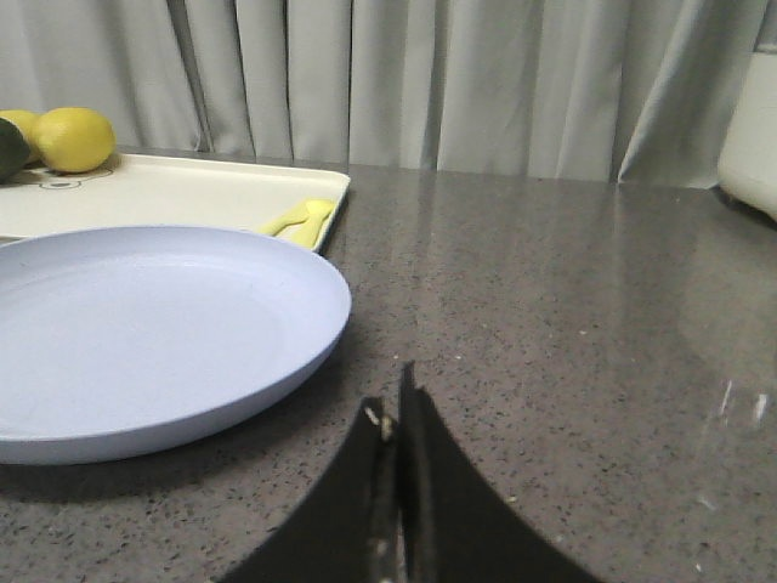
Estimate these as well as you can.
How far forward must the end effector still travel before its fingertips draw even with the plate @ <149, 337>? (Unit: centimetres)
19.7
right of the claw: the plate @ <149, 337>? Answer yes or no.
No.
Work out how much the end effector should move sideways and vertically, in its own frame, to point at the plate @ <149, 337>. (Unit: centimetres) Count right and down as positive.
-13.3, 7.5
